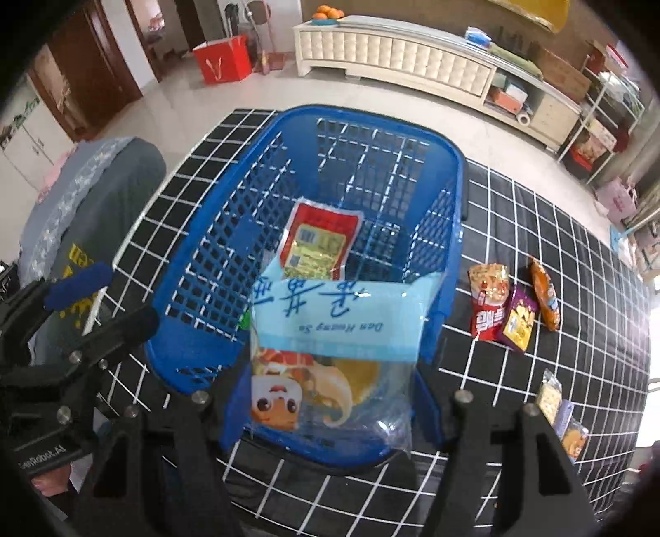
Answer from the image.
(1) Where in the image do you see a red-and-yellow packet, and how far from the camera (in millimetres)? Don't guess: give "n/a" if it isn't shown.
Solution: (x=320, y=244), 281 millimeters
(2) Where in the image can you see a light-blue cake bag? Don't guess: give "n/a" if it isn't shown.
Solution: (x=334, y=343)
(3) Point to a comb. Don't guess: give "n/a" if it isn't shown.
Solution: n/a
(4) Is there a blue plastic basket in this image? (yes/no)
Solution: yes
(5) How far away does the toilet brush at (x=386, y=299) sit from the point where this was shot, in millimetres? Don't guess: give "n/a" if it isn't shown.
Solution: n/a
